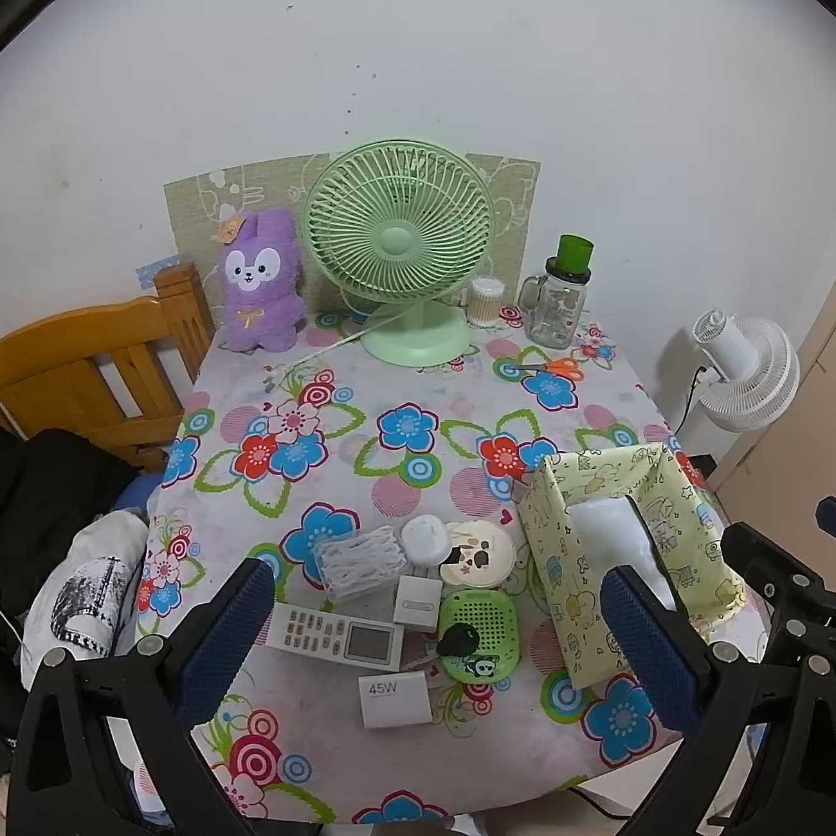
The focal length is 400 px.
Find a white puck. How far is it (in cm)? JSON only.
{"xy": [425, 541], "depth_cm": 37.2}
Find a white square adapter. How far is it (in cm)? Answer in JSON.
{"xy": [417, 603], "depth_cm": 33.1}
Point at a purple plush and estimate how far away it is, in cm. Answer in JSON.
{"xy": [261, 280], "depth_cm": 49.8}
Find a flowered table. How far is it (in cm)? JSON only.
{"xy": [367, 444], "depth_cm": 47.2}
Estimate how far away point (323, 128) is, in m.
0.410
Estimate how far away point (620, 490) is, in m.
0.416
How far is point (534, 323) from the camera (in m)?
0.605
